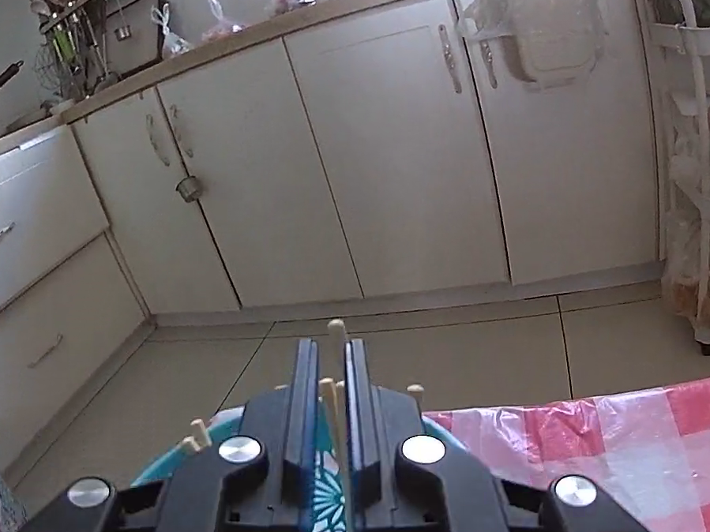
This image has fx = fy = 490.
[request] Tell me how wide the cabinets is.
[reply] 14.3 inches
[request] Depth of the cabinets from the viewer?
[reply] 40.8 inches
